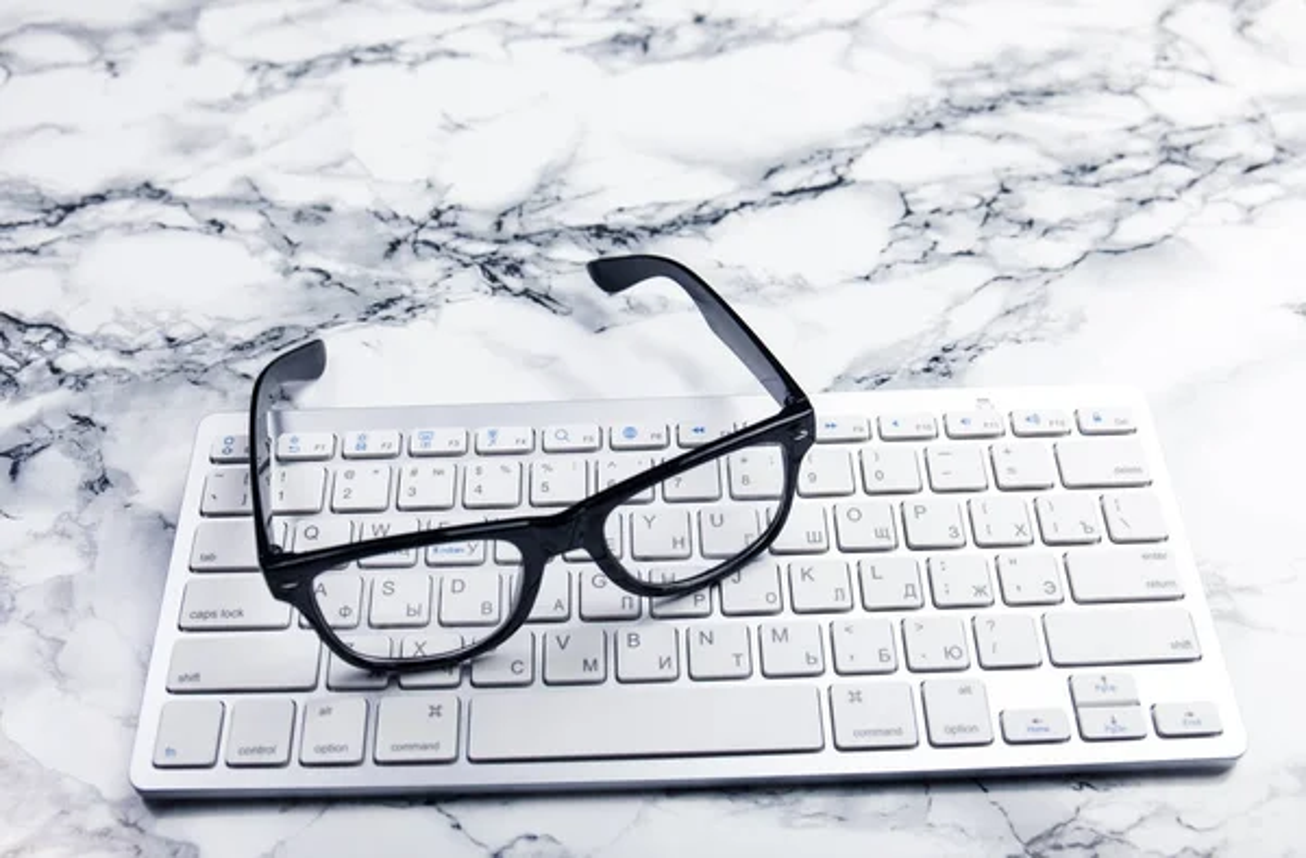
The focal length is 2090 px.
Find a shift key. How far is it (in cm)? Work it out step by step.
Location: (1122, 636)
Edges: (1048, 636), (1196, 636)
Apparent size = 1196 - 1048 = 148 px
True size: about 4.0 cm
Depth = focal length * true size / apparent size = 2090 * 4.0 / 148 = 56.5 cm
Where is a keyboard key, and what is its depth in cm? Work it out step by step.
Location: (647, 721)
Edges: (469, 734), (821, 721)
Apparent size = sqrt((821 - 469)^2 + (734 - 721)^2) = 352 px
True size: about 9.3 cm
Depth = focal length * true size / apparent size = 2090 * 9.3 / 352 = 55.2 cm
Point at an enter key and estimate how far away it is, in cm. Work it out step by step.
Location: (1124, 575)
Edges: (1067, 573), (1178, 575)
Apparent size = sqrt((1178 - 1067)^2 + (575 - 573)^2) = 111 px
True size: about 3.0 cm
Depth = focal length * true size / apparent size = 2090 * 3.0 / 111 = 56.5 cm
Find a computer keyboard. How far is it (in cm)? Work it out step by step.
Location: (732, 676)
Edges: (157, 632), (1193, 589)
Apparent size = sqrt((1193 - 157)^2 + (632 - 589)^2) = 1037 px
True size: about 27.8 cm
Depth = focal length * true size / apparent size = 2090 * 27.8 / 1037 = 56.0 cm
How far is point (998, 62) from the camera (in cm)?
70.0
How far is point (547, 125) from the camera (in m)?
0.68
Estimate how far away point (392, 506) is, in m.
0.58
